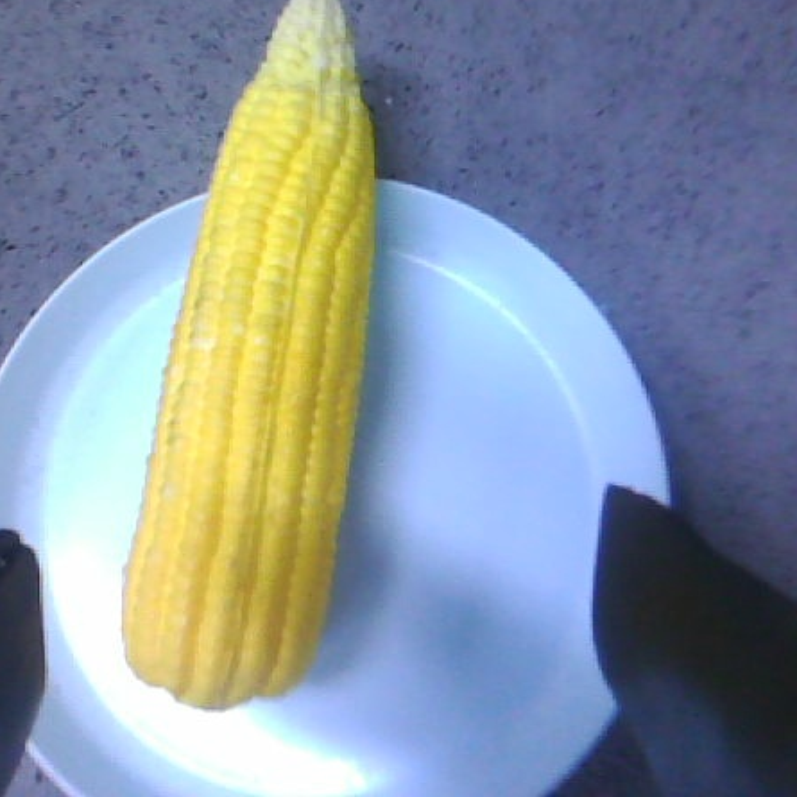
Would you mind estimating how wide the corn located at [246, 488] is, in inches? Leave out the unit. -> 1.8
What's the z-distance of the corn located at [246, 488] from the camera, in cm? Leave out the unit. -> 19.8
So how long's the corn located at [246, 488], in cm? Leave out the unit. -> 17.4
